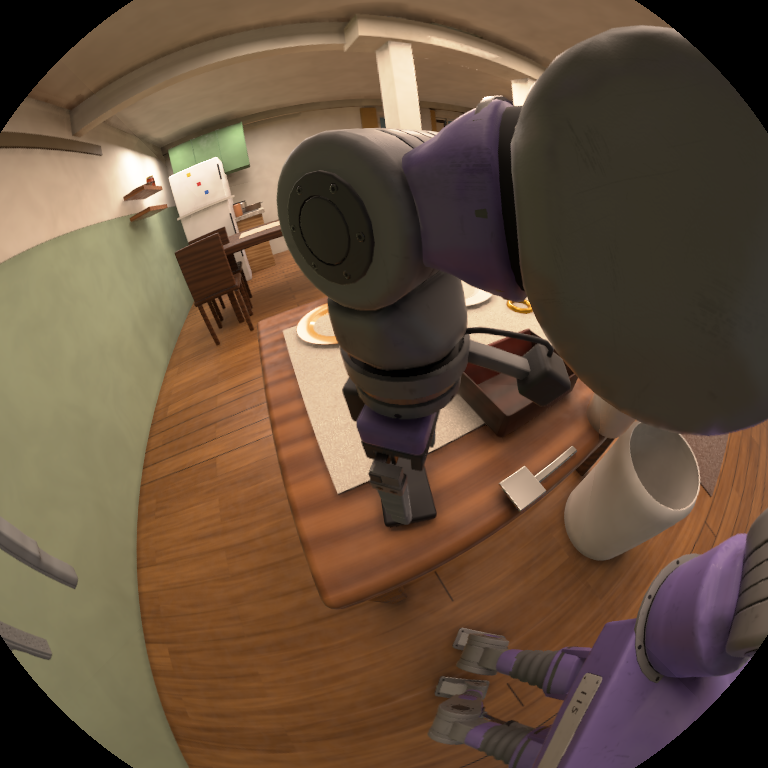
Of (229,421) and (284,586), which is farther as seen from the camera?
(229,421)

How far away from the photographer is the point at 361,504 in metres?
0.31

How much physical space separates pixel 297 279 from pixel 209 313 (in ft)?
3.91

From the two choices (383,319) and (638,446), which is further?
(638,446)

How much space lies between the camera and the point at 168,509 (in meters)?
1.08

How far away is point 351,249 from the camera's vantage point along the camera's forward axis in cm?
7.7

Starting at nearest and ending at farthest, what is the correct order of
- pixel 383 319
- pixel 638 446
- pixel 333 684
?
pixel 383 319
pixel 333 684
pixel 638 446

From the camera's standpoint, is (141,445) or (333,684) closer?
(333,684)

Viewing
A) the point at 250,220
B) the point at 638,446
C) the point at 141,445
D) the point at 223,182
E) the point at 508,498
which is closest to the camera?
the point at 508,498

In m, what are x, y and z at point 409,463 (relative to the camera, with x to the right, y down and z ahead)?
(0.032, 0.098, 0.332)

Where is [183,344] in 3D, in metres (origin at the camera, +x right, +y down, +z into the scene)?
(-2.139, -0.421, 2.393)

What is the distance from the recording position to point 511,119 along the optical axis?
0.04 metres

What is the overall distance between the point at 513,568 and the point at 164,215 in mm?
5034

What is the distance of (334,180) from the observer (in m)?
0.06

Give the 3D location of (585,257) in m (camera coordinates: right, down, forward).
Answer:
(0.034, -0.022, 0.035)

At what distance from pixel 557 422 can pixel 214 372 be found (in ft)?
7.41

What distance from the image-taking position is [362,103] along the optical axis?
305.3cm

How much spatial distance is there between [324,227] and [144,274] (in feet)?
10.55

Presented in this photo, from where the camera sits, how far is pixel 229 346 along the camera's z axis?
85.97 inches

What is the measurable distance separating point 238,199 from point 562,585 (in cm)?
573.2

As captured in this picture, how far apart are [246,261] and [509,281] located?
165.52 inches

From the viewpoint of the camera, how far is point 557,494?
99.2 cm

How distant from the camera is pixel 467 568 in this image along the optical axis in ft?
2.78
